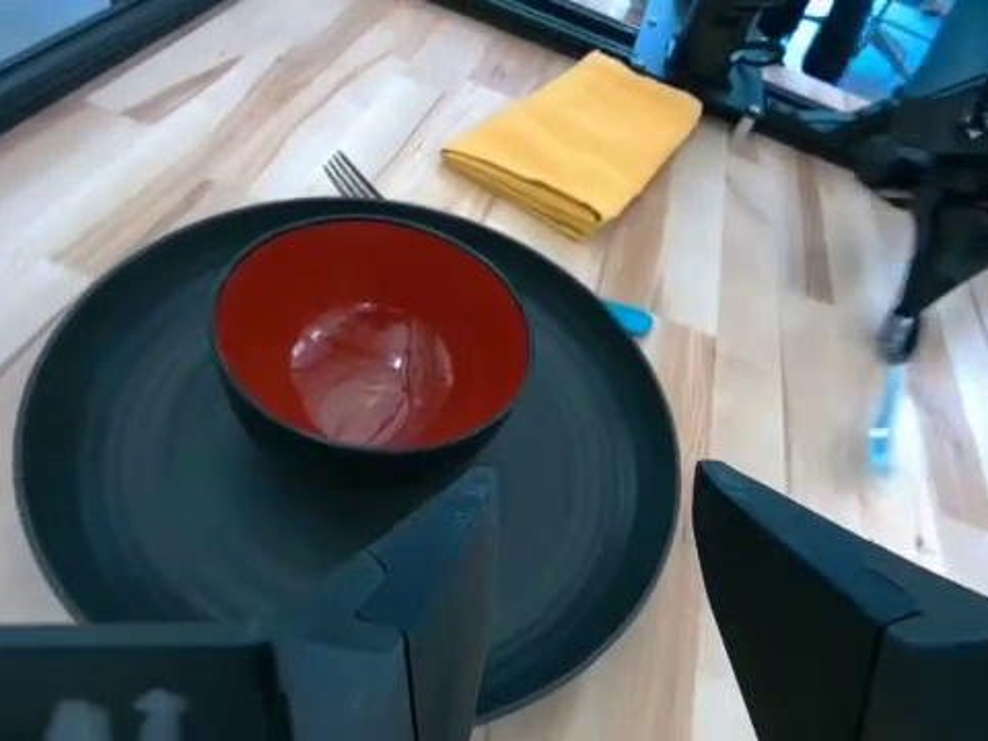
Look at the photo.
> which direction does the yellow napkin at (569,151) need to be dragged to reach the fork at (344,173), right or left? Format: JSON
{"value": "left"}
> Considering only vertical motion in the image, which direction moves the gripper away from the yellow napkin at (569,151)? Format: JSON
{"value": "down"}
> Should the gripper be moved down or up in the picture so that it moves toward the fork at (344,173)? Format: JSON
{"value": "up"}
